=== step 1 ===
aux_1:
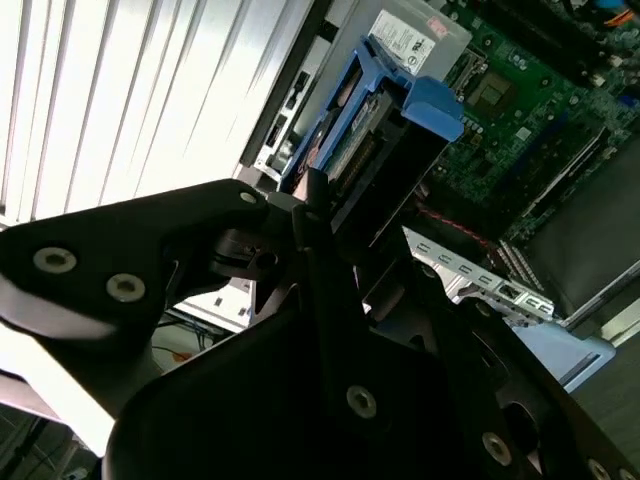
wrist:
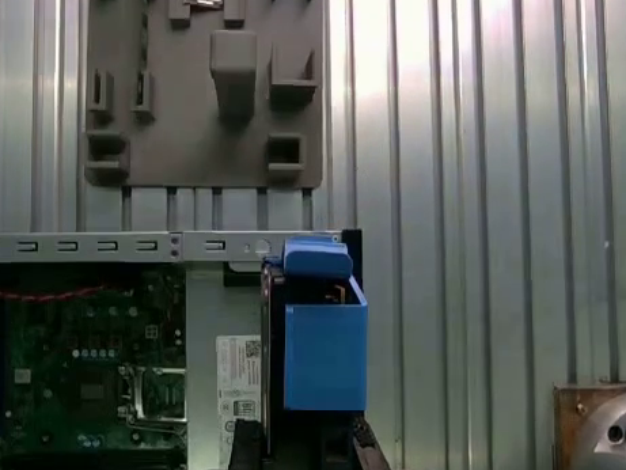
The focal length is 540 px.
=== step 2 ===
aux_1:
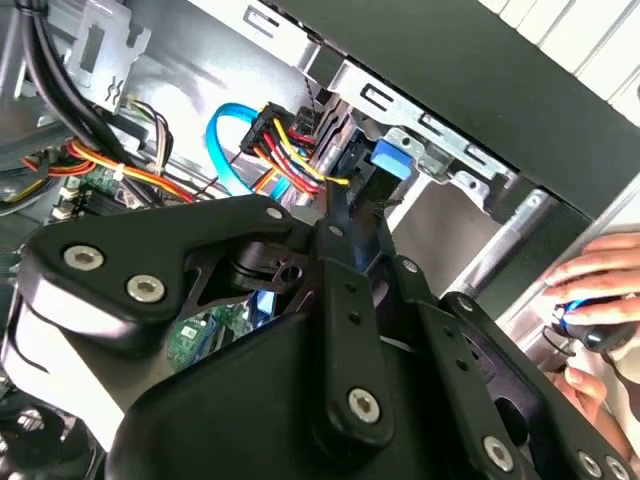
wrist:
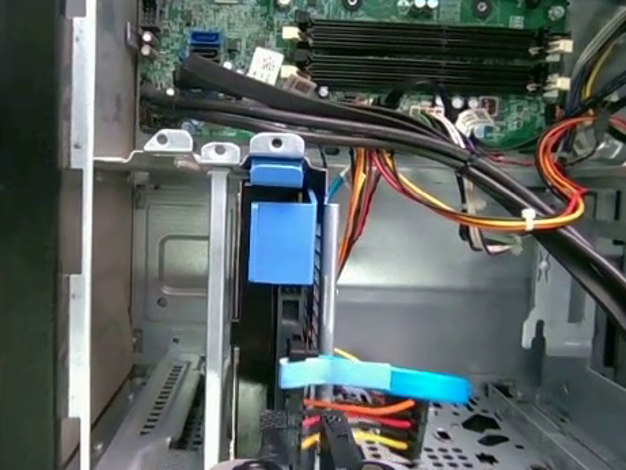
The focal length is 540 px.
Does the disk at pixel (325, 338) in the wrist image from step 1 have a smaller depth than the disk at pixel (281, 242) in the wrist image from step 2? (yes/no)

Yes

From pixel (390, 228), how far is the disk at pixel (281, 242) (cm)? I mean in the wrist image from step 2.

Roughly 17.5 cm

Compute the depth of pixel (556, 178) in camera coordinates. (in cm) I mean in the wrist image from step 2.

Roughly 27.8 cm

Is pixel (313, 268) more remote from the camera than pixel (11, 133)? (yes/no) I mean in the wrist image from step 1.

No

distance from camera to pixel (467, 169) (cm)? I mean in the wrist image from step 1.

Roughly 49.3 cm

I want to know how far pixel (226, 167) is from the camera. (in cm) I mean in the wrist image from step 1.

Roughly 46.2 cm

